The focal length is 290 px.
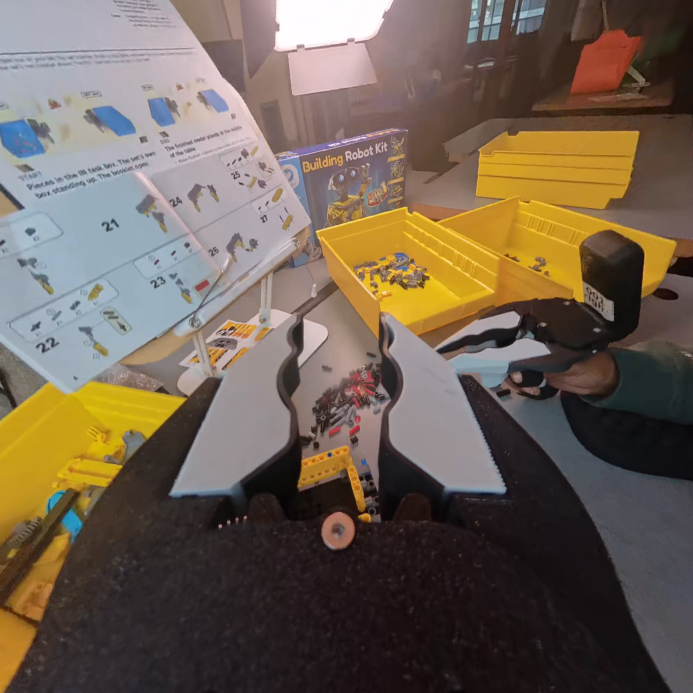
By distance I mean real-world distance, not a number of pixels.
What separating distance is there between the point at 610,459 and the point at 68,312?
21.25 inches

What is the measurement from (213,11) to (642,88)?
10.073ft

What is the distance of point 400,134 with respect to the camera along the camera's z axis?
62.6 cm

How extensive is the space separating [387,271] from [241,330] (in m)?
0.323

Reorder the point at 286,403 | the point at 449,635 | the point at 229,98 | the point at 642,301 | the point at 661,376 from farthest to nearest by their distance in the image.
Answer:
the point at 642,301 → the point at 229,98 → the point at 661,376 → the point at 286,403 → the point at 449,635

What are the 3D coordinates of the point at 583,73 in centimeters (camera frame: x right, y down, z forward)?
(174.5, -200.8, 214.1)

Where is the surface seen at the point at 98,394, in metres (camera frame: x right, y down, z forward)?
(-0.302, 0.059, 0.354)

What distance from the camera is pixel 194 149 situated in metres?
0.335

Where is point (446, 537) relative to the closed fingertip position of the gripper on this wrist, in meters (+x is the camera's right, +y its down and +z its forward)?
(0.018, 0.048, -0.101)

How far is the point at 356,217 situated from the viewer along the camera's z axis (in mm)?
695

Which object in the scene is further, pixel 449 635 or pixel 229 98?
pixel 229 98

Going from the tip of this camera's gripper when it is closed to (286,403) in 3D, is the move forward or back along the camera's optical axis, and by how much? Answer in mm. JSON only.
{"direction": "back", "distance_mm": 67}

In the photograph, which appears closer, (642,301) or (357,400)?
(357,400)

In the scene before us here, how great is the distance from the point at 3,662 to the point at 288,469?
0.334 metres

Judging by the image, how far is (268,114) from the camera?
578 mm

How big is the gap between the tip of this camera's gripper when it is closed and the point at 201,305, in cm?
22.0

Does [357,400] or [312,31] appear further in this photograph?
[312,31]

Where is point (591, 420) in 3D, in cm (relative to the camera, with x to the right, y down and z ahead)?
(28.2, 8.5, 33.4)

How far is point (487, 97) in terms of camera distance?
6.203 feet

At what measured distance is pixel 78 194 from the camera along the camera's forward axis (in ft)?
0.778

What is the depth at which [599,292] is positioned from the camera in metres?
0.267

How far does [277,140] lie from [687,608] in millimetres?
841

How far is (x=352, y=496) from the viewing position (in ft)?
0.976

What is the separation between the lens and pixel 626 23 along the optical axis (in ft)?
9.549

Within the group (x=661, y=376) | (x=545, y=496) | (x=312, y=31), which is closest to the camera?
(x=545, y=496)

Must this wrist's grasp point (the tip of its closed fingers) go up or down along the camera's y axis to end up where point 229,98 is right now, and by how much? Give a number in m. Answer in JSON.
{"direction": "up", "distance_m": 0.304}

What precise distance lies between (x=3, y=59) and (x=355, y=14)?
533 millimetres
